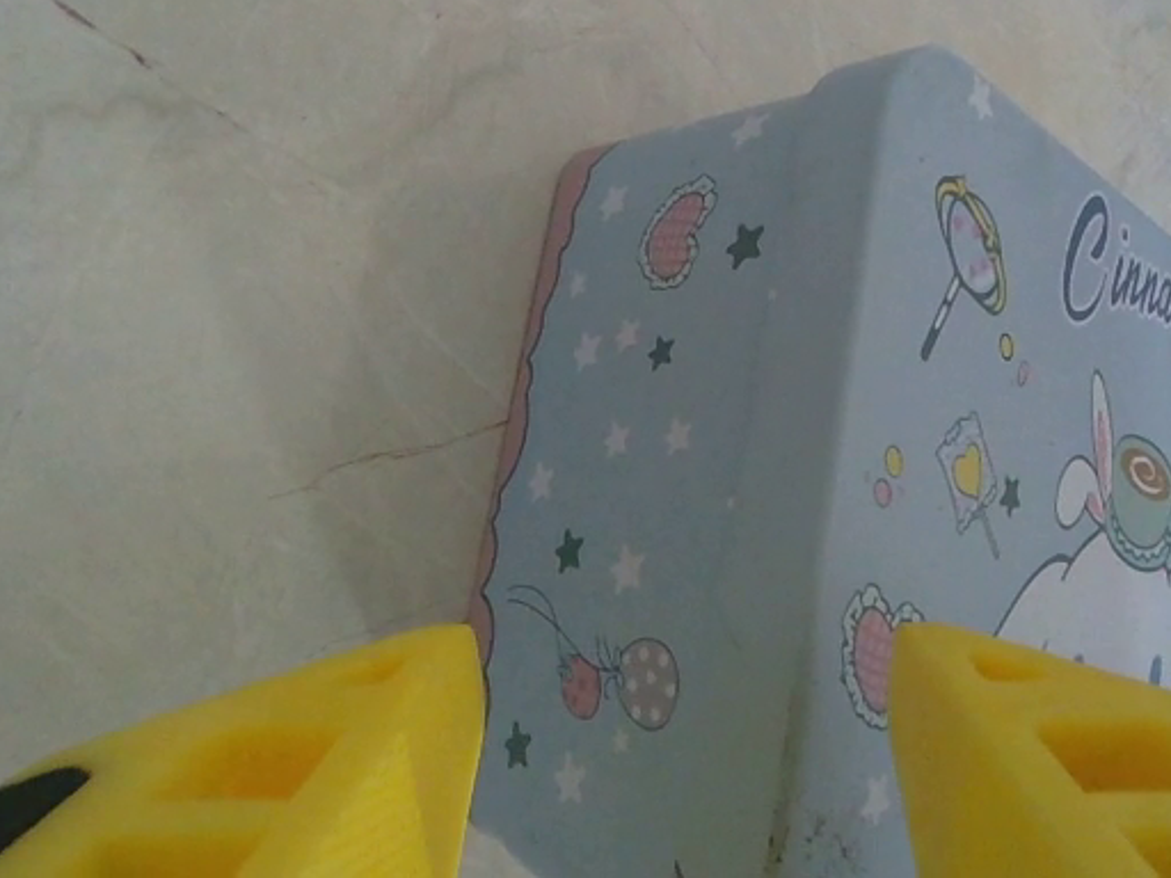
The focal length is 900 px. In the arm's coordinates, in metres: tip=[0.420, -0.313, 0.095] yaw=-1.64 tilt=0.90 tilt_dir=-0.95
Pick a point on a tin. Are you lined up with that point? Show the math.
Tin: at (874, 469)
Going straight down, the gripper lands at: (375, 575)
Gap right in the picture: about 0.025 m
Gap up in the picture: about 0.020 m
Picture right, in the arm's axes = (cos(yaw), sin(yaw)) = (cos(-1.64), sin(-1.64)) = (-0.069, -0.998)
Picture up, in the arm's axes = (-sin(yaw), cos(yaw)) = (0.998, -0.069)
Move = gap right * picture right + gap up * picture up = 0.025 * (-0.069, -0.998) + 0.020 * (0.998, -0.069) = (0.018, -0.026) m
Target = tip + move = (0.420, -0.313) + (0.018, -0.026) = (0.438, -0.339) m
Length of the move = sqrt(0.018^2 + (-0.026)^2) = 0.032 m
Lined up (within 0.02 m)? 0.032 >= 0.02, so no
